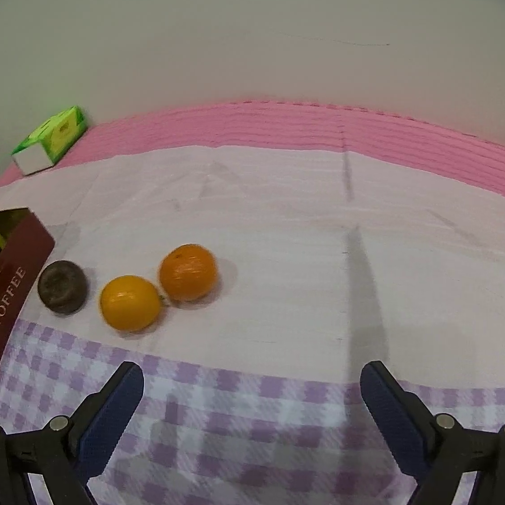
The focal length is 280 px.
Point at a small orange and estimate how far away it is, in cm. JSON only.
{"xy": [188, 270], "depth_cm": 16.4}
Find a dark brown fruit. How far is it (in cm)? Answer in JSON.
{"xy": [61, 282], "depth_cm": 17.4}
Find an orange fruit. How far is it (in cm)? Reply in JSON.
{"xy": [131, 304], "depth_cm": 15.5}
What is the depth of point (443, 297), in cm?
16.8
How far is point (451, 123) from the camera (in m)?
0.300
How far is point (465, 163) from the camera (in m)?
0.261
